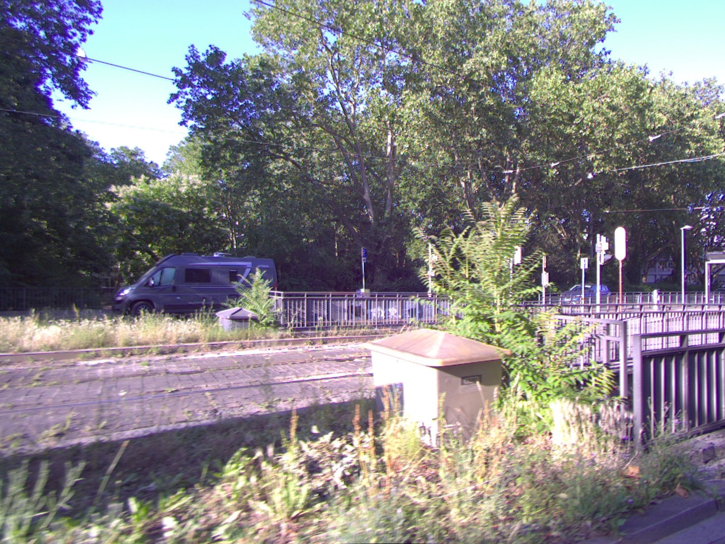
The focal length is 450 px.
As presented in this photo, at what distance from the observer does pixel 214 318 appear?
12.5m

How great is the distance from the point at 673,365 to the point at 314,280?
2428cm

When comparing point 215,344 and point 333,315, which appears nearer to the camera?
point 215,344

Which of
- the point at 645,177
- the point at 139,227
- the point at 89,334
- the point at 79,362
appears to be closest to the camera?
the point at 79,362

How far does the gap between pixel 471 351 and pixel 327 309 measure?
1085 cm

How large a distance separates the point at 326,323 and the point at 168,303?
832 cm

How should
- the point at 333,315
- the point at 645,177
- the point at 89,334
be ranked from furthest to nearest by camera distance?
the point at 645,177, the point at 333,315, the point at 89,334

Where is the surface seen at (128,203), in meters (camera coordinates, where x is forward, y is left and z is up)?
(46.73, 23.34, 6.60)

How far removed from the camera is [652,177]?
3156cm

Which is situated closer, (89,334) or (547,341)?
(547,341)

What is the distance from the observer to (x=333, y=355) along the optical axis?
31.0 feet

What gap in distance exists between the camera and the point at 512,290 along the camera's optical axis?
434 cm

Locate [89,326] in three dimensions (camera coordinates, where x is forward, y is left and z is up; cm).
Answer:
(1117, 650, -126)

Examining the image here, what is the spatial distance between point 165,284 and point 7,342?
832cm

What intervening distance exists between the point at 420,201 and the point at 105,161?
51.3 meters

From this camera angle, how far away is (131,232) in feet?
165

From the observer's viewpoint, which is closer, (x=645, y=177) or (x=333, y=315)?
(x=333, y=315)

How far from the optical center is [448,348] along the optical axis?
3.86 meters

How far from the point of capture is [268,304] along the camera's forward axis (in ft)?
40.6

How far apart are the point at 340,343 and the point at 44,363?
230 inches

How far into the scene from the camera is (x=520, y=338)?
422cm

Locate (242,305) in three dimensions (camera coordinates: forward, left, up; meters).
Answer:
(11.75, 3.08, -0.84)

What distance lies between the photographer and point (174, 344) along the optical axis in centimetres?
993
